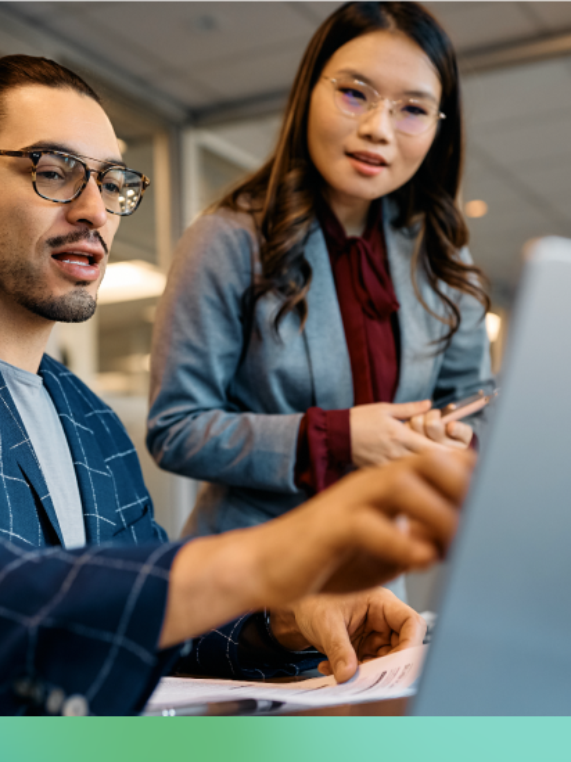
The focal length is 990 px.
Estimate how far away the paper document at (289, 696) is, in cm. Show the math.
Edges: (147, 705), (420, 670)
Physical size ≈ 21.6 cm
Size in pixels = √((420 − 147)² + (705 − 670)²) = 275 px
Depth = focal length × physical size / size in pixels = 990 × 21.6 / 275 = 77.8 cm
